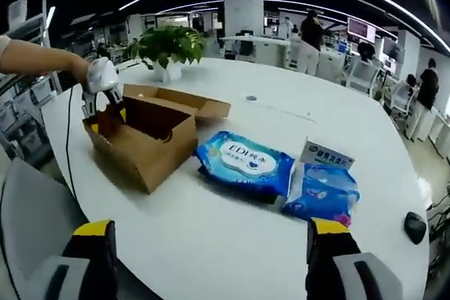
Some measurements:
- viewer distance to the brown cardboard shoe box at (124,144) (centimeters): 41.5
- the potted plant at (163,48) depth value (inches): 25.4
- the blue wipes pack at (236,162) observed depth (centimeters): 29.6
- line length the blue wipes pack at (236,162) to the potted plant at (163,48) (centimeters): 63.1
